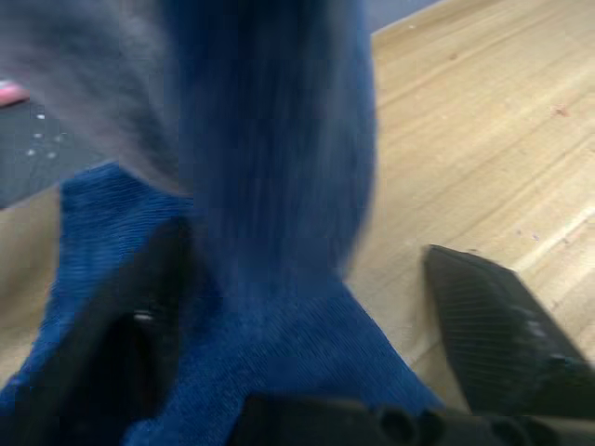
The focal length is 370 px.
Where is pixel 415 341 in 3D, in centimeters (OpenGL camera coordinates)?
(3.6, -3.5, -10.6)

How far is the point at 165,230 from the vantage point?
0.267ft

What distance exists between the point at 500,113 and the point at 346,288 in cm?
11.4

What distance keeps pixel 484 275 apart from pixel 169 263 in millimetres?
67

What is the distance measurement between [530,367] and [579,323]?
6.7 centimetres

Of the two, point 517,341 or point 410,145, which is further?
point 410,145

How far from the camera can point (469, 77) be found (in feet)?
0.545

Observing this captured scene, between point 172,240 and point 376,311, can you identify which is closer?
point 172,240

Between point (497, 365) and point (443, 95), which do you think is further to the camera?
point (443, 95)

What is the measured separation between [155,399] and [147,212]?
0.199 ft

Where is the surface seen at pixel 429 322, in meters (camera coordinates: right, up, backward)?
(0.041, -0.030, -0.108)

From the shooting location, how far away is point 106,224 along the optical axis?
0.115 m

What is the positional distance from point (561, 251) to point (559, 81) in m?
0.089

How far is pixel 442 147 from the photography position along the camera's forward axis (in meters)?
0.147

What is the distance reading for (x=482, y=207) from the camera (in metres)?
0.132

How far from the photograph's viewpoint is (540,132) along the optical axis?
14.9 centimetres

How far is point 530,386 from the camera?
6.4cm

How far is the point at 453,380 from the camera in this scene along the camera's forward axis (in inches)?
3.84

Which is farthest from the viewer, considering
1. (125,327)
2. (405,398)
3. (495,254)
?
(495,254)

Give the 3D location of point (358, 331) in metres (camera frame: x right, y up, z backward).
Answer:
(0.017, -0.028, -0.094)

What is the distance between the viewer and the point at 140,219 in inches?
4.43

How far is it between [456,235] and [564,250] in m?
0.037

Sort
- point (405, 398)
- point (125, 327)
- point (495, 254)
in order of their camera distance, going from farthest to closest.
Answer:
point (495, 254)
point (405, 398)
point (125, 327)
